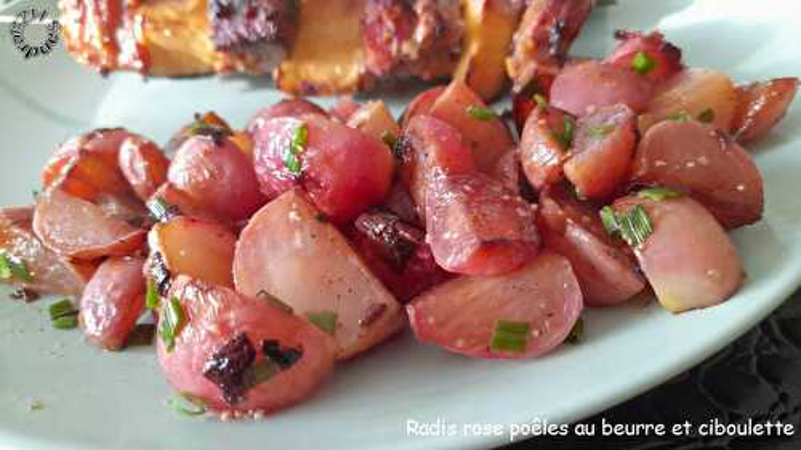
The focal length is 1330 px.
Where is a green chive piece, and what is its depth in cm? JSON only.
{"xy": [172, 322], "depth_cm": 20.6}
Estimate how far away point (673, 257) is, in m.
0.206
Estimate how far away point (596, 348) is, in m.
0.203
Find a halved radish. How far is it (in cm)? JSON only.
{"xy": [245, 361], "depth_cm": 19.8}
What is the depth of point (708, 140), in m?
0.217
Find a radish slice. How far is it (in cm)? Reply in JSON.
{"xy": [502, 301], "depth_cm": 20.5}
